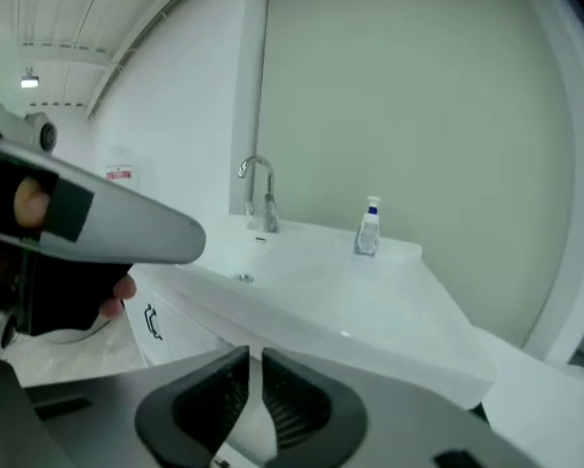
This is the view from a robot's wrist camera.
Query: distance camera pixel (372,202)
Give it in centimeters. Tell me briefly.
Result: 49.6 centimetres, roughly.
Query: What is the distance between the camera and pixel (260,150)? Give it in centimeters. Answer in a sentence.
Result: Pixel (260,150) sits about 86.5 centimetres away.
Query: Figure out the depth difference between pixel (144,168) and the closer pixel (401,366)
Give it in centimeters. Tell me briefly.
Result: About 96.4 centimetres.
